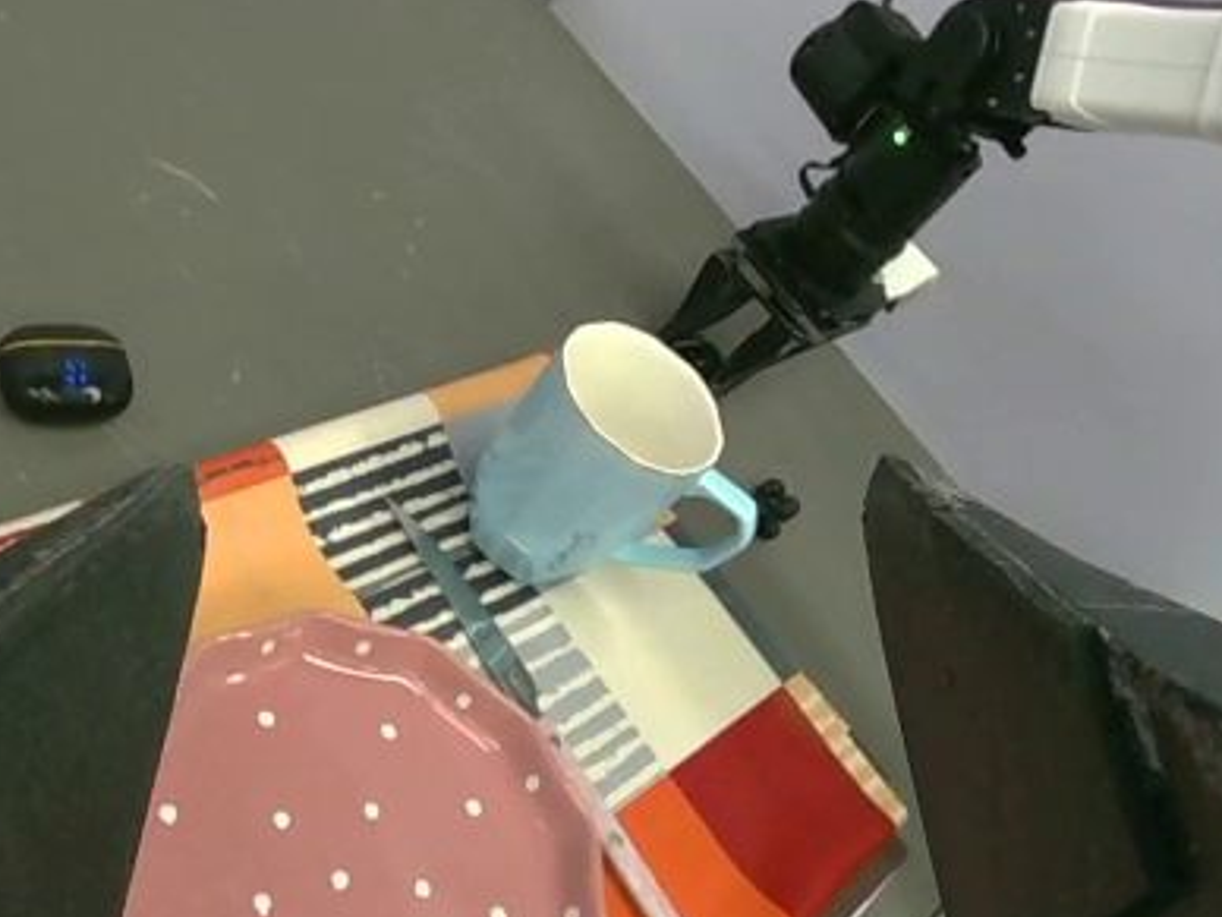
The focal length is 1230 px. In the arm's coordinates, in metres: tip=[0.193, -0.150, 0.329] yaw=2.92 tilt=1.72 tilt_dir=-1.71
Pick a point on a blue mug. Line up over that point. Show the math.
Blue mug: pixel (555, 458)
Spot straight below the gripper: below the picture
Gap right in the picture ≈ 0.137 m
Gap up in the picture ≈ 0.262 m
Picture right, in the arm's axes = (cos(yaw), sin(yaw)) = (cos(2.92), sin(2.92)) = (-0.976, 0.220)
Picture up, in the arm's axes = (-sin(yaw), cos(yaw)) = (-0.220, -0.976)
Move = gap right × picture right + gap up × picture up = 0.137 × (-0.976, 0.220) + 0.262 × (-0.220, -0.976) = (-0.191, -0.226) m
Target = tip + move = (0.193, -0.150) + (-0.191, -0.226) = (0.002, -0.376) m
Distance to move = √((-0.191)² + (-0.226)²) = 0.296 m
Lined up already (within 0.02 m)? 0.296 ≥ 0.02, so no
